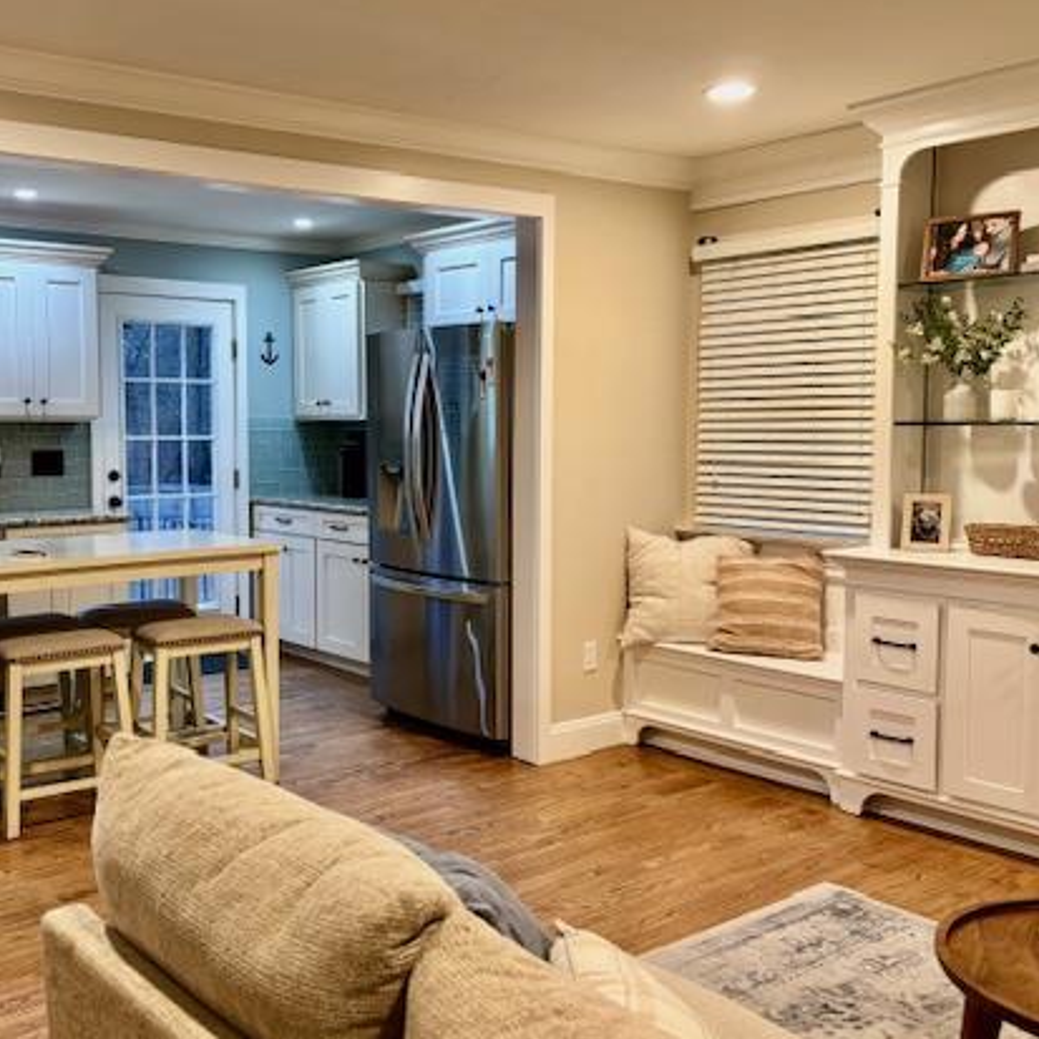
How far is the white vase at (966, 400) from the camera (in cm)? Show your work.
Opposite edges: (942, 400), (990, 400)
Real span ≈ 16.8 cm
Apparent span = 990 - 942 = 48 px
Focal length ≈ 1180 px
Depth = focal length * real span / apparent span = 1180 * 16.8 / 48 = 413.0 cm
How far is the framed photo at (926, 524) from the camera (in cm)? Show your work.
Opposite edges: (926, 493), (926, 549)
Real span ≈ 19.2 cm
Apparent span = 549 - 493 = 56 px
Depth = focal length * real span / apparent span = 1180 * 19.2 / 56 = 404.6 cm
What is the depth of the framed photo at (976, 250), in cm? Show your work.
Opposite edges: (922, 252), (1019, 241)
Real span ≈ 32.6 cm
Apparent span = sqrt((1019 - 922)^2 + (252 - 241)^2) = 98 px
Depth = focal length * real span / apparent span = 1180 * 32.6 / 98 = 392.5 cm
